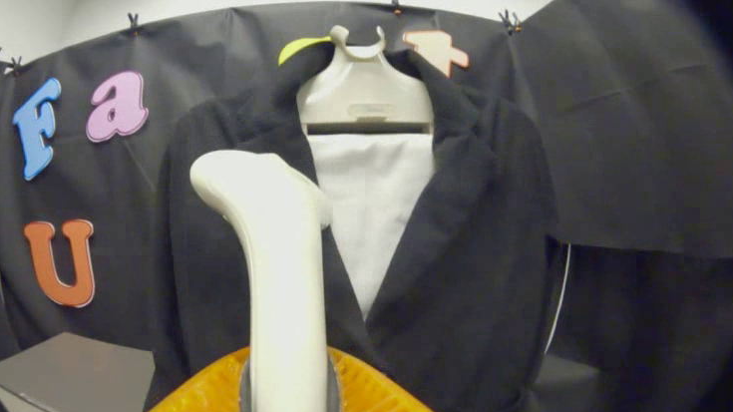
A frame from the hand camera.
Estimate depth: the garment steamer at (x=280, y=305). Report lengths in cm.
approx. 10.6 cm
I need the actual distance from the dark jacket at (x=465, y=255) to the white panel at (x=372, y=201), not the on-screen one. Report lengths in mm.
approx. 101 mm
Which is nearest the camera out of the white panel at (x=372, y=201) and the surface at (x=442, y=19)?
the white panel at (x=372, y=201)
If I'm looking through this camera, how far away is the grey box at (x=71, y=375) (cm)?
approx. 30.5 cm
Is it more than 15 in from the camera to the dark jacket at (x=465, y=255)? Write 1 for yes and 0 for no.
0
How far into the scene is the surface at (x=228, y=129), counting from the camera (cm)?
approx. 27.1 cm
